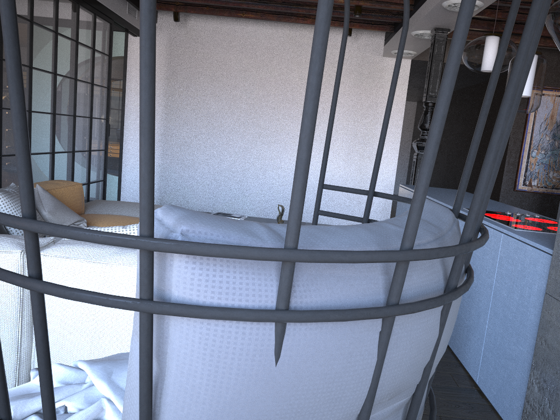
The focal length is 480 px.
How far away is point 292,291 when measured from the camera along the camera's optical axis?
1.44 ft

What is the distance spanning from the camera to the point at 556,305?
72.9 inches

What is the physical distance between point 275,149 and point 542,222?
4544 millimetres

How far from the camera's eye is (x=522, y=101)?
273 centimetres

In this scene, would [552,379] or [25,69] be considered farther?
[25,69]

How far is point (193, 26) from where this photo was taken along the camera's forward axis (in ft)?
22.1

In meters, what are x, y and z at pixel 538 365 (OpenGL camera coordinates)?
(1.03, -0.61, -1.94)

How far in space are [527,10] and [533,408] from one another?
14.5 ft

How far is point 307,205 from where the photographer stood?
7.05 meters

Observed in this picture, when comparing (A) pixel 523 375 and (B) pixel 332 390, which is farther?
(A) pixel 523 375

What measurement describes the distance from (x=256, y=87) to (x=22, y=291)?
17.6 feet

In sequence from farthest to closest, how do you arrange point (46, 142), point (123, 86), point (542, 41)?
point (123, 86) > point (542, 41) > point (46, 142)

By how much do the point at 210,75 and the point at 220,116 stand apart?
0.58m

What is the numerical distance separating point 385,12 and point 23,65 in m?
3.79

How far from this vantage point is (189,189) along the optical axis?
278 inches

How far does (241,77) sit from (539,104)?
471 cm

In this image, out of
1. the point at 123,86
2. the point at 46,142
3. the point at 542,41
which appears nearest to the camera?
the point at 46,142

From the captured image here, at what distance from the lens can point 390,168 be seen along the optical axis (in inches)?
273

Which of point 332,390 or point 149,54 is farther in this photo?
point 332,390

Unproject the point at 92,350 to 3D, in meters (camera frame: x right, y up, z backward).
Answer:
(-0.73, -0.53, -1.88)

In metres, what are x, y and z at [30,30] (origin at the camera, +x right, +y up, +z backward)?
(-2.12, 1.55, -4.13)

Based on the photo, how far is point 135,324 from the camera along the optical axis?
48 cm

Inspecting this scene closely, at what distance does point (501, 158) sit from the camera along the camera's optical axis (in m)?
0.63
